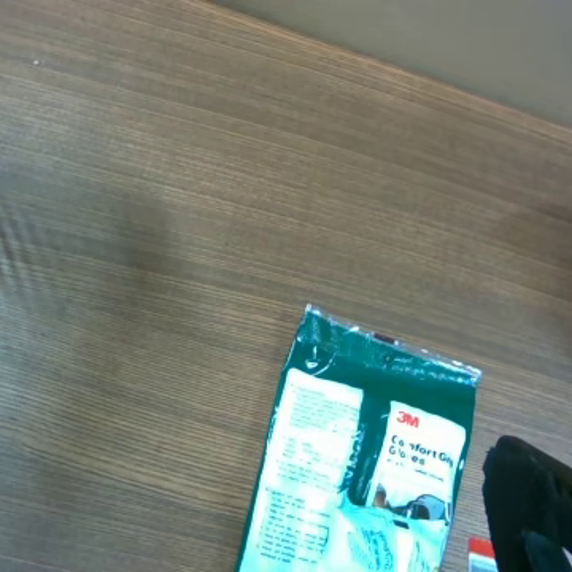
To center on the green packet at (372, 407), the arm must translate right.
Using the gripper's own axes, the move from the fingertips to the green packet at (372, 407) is 4.1 inches to the right, 5.9 inches down and 7.9 inches forward.
